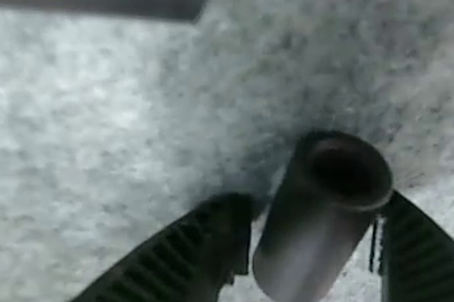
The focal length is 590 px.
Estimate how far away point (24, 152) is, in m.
0.093
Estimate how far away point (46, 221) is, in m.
0.106
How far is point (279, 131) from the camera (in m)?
0.102
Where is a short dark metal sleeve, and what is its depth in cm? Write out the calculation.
Position in the image: (298, 256)
Opposite edges: (272, 200), (360, 238)
Size in the image = sqrt((360 - 272)^2 + (238 - 200)^2) = 96 px
Actual size: about 1.7 cm
Depth = focal length * actual size / size in the image = 590 * 1.7 / 96 = 10.4 cm
